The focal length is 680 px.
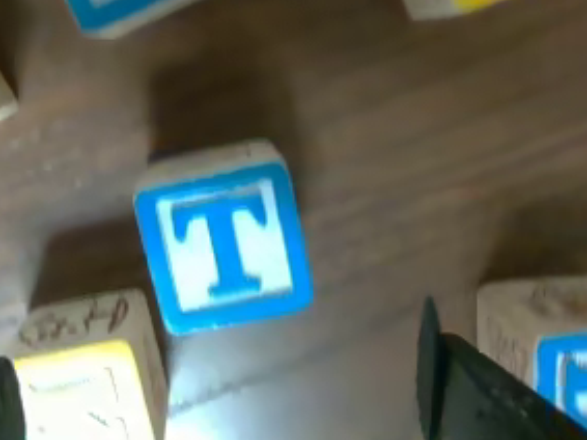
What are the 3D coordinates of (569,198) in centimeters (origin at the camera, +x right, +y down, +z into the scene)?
(6.5, -0.6, 16.9)

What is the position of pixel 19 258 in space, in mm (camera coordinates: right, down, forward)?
(-65, 9, 155)

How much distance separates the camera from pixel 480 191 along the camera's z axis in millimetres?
166

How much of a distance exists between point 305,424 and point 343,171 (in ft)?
0.212

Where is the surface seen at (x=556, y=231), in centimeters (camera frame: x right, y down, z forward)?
(6.2, 0.2, 17.1)

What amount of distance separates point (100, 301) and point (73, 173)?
3.1cm

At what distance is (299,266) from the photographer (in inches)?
5.18

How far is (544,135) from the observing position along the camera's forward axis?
165 mm

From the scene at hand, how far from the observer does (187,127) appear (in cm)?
15.3

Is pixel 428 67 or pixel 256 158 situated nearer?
pixel 256 158

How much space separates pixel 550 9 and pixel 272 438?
122mm

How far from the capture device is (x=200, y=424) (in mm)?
171

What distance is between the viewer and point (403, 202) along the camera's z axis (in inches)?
6.49

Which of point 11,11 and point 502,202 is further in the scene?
point 502,202

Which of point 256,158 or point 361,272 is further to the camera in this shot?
point 361,272

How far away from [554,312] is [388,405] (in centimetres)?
4.8

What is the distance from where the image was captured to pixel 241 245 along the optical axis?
0.129 metres

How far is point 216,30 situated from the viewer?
148 mm

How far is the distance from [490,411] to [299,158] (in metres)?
0.088

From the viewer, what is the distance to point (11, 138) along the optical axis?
5.81 inches
